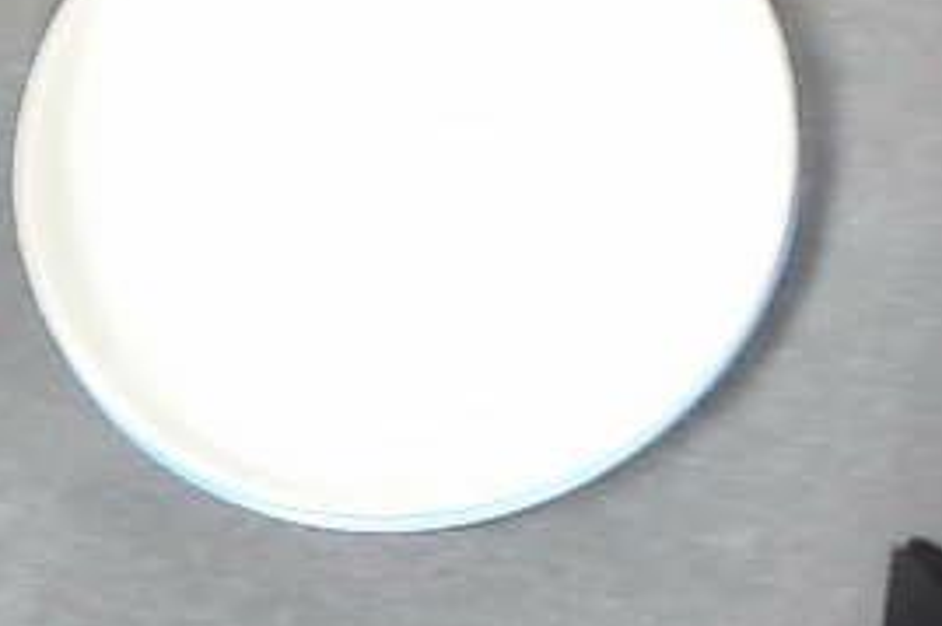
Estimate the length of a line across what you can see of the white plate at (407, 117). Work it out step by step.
Actual span ≈ 21.3 cm
Edge pixels: (15, 166), (793, 166)
Apparent span = 793 − 15 = 778 px
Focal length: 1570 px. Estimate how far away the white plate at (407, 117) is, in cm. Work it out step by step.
Distance from the camera = focal length × actual span ÷ apparent span = 1570 × 21.3 ÷ 778 = 43.0 cm
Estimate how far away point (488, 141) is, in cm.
44.1
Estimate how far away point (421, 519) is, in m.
0.38
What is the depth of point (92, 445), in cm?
42.0
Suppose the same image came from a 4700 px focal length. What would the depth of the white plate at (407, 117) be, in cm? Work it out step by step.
Distance from the camera = focal length × actual span ÷ apparent span = 4700 × 21.3 ÷ 778 = 128.7 cm
